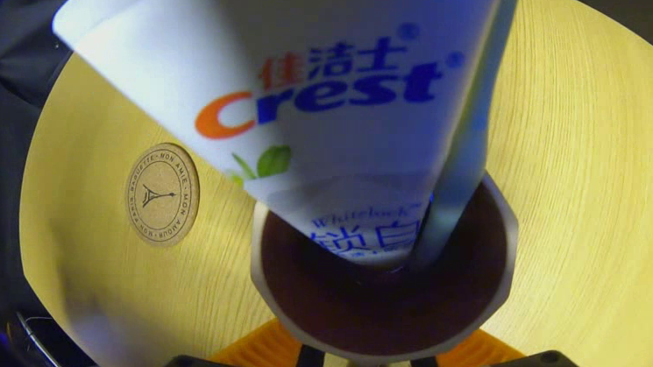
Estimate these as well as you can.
Need depth of the spot at [218, 342] from the camera.
A) 0.18 m B) 0.06 m C) 0.04 m D) 0.11 m
Answer: A)
Give the depth of the spot at [550, 237] relative to the camera.
A) 1.19 m B) 0.14 m C) 0.58 m D) 0.29 m
Answer: B)
How far away from the viewer does the spot at [539, 299] sit?
A) 0.26 m B) 0.49 m C) 0.14 m D) 0.94 m
Answer: C)
Estimate how far the spot at [571, 187] lies from the spot at [550, 237] in the physical scene.
A) 0.01 m B) 0.02 m C) 0.04 m D) 0.03 m
Answer: C)
